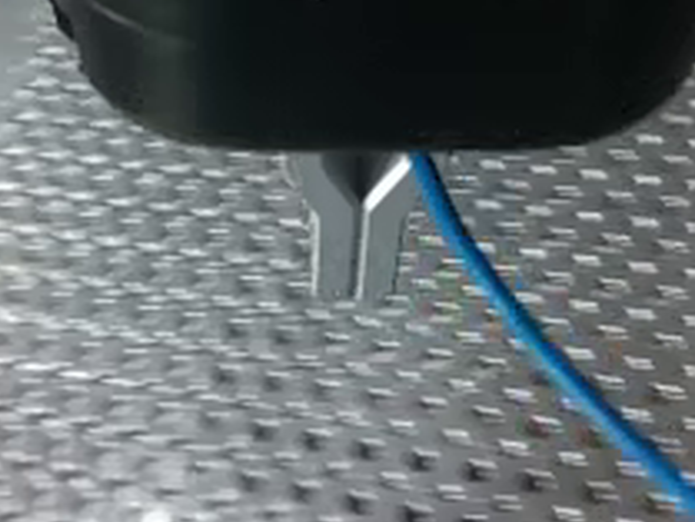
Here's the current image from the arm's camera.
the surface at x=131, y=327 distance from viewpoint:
41.1cm
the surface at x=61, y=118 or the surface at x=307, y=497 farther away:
The surface at x=61, y=118
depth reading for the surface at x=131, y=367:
40.4cm
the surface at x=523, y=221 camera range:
41.3cm
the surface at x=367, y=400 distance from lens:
38.4cm
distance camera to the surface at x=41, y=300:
42.2cm
